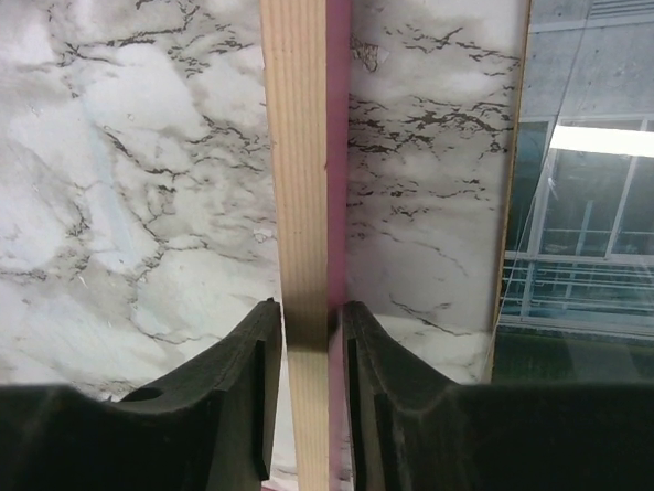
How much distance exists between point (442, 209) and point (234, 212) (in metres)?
0.069

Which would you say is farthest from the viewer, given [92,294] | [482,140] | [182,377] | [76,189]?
[92,294]

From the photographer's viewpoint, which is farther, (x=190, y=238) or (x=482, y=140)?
(x=190, y=238)

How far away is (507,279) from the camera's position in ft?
0.413

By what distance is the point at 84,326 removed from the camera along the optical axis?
0.218 metres

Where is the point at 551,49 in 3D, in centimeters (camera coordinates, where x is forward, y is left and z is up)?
(9.3, -4.9, 4.3)

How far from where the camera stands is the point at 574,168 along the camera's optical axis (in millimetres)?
104

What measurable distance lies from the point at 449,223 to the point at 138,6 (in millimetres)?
107

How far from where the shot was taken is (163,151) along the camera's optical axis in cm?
14.5

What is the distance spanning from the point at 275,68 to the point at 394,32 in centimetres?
3.1

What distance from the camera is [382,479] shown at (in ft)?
0.194

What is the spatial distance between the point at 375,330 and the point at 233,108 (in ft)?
0.249

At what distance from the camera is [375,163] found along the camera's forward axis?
0.124 metres

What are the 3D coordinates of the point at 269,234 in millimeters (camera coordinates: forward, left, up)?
(150, 20, 4)

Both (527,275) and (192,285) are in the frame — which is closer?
(527,275)

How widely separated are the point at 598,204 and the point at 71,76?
16.0 centimetres

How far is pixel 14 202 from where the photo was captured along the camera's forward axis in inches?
7.17

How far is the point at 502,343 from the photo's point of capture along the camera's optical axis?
138 millimetres

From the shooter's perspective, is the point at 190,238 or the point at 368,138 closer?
the point at 368,138

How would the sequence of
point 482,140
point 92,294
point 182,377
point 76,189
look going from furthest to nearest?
point 92,294 > point 76,189 > point 482,140 > point 182,377

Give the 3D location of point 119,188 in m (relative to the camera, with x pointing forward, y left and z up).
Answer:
(0.159, 0.076, 0.021)

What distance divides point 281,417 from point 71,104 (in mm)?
158

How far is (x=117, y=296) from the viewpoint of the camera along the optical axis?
196 millimetres
